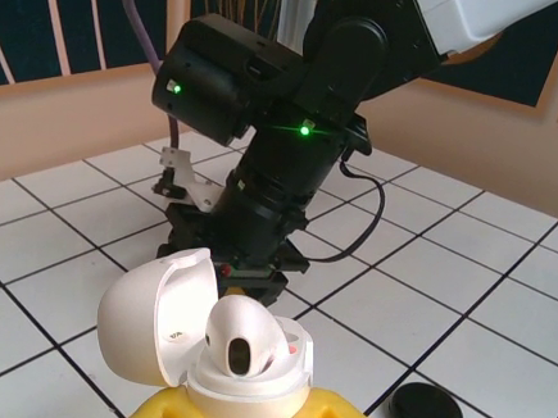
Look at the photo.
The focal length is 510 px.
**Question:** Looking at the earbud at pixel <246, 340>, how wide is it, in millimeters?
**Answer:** 12 mm

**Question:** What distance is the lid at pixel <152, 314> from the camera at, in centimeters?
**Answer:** 8.0 cm

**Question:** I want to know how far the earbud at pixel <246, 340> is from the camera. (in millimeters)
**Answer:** 81 mm

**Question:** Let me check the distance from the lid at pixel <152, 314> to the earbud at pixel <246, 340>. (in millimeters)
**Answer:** 16 mm

